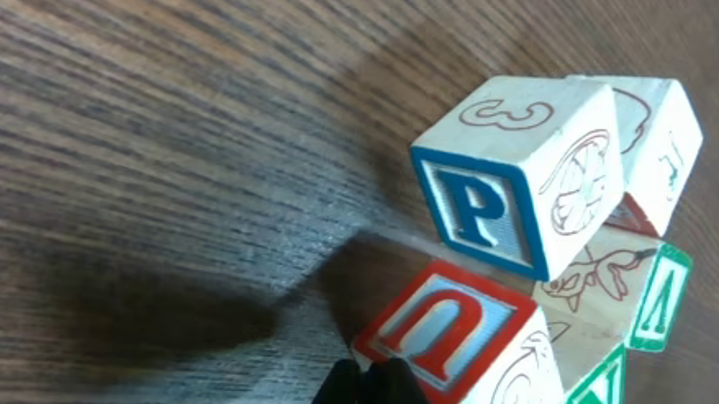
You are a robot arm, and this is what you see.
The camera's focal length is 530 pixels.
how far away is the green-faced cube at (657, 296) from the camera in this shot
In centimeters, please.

14.1 centimeters

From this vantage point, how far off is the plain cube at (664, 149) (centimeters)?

12.3 centimeters

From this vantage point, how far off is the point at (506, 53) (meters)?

0.126 meters

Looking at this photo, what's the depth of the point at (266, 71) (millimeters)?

88 millimeters

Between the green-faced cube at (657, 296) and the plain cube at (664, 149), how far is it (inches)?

1.7 inches

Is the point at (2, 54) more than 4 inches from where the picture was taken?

No

